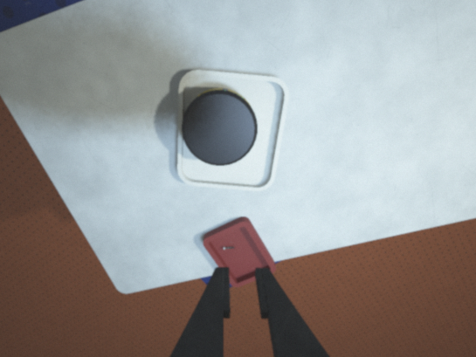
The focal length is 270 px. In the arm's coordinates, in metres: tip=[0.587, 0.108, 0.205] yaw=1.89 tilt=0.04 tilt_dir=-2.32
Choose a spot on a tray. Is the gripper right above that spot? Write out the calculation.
Tray: pixel (269, 136)
Going straight down, the gripper lands at: (233, 143)
Offset right in the image ≈ 0.045 m
Offset up in the image ≈ 0.000 m
Image right, in the arm's axes = (cos(yaw), sin(yaw)) = (cos(1.89), sin(1.89)) = (-0.314, 0.949)
Image up, in the arm's axes = (-sin(yaw), cos(yaw)) = (-0.949, -0.314)
Move = offset right * image right + offset up * image up = 0.045 * (-0.314, 0.949) + 0.000 * (-0.949, -0.314) = (-0.014, 0.043) m
Goal = tip + move = (0.587, 0.108) + (-0.014, 0.043) = (0.573, 0.151) m
Length of the move = sqrt((-0.014)^2 + 0.043^2) = 0.045 m
Lined up (within 0.02 m)? 0.045 >= 0.02, so no
